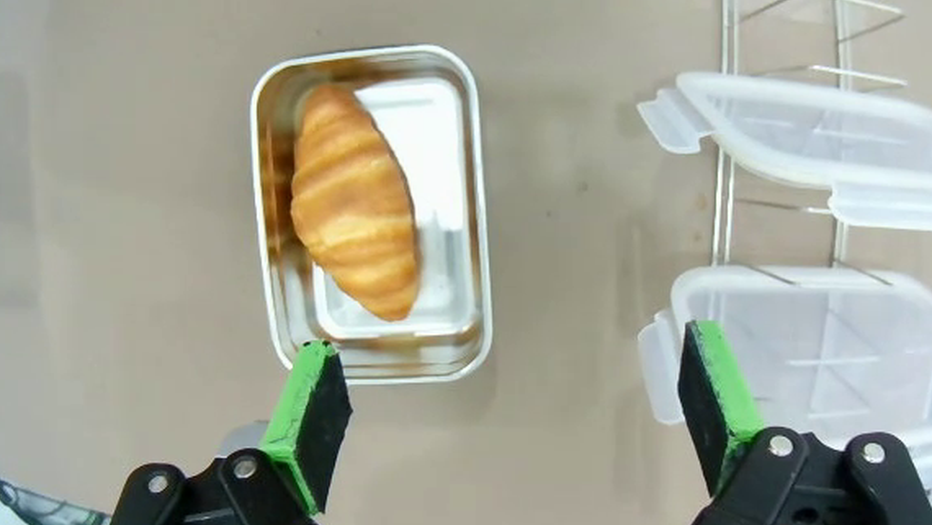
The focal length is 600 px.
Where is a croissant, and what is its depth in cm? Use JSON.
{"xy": [350, 197], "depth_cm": 32.3}
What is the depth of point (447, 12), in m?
0.358
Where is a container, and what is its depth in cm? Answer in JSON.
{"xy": [416, 90], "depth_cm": 36.3}
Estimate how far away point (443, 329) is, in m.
0.378
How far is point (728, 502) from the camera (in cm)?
7.7
